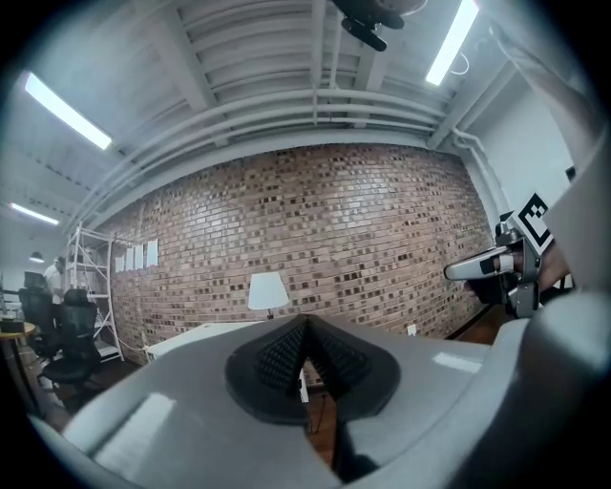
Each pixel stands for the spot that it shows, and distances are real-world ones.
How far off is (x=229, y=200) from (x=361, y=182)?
1289 millimetres

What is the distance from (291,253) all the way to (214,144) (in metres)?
1.712

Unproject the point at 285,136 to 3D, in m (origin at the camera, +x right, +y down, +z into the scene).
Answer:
(-0.227, -1.256, 1.428)

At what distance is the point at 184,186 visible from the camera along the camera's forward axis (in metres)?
1.308

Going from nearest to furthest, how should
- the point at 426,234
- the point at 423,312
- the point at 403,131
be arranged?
the point at 423,312 → the point at 426,234 → the point at 403,131

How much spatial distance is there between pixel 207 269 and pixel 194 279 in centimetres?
17.7

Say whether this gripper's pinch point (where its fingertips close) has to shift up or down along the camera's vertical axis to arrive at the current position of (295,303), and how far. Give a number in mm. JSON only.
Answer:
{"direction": "down", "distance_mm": 408}

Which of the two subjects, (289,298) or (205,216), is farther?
(205,216)

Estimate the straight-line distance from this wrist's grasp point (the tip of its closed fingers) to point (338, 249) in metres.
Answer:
1.091

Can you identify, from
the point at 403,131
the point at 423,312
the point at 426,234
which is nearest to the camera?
the point at 423,312

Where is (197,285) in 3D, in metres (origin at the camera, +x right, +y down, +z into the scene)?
(-0.982, 0.367, 1.102)

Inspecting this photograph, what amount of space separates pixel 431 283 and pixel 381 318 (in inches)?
25.22

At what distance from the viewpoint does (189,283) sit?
3.620ft

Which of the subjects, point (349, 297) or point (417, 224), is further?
point (417, 224)

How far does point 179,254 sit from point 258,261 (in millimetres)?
847

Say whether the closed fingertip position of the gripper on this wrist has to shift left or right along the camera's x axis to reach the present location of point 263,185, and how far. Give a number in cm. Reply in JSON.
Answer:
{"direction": "left", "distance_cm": 40.4}

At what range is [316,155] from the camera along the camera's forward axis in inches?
53.81

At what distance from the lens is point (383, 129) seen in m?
1.503

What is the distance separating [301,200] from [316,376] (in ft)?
5.059

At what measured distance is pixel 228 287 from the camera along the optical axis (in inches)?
43.50

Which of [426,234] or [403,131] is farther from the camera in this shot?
[403,131]

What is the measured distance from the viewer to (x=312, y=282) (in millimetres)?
1117

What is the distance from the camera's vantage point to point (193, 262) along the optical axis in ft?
3.746

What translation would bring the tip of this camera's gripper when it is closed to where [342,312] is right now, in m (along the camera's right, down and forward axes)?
(0.284, 0.491, 0.959)

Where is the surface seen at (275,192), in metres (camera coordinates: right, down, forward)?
(-0.279, -0.483, 1.273)

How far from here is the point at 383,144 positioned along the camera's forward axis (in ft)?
4.693

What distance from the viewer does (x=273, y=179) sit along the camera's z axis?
4.276 ft
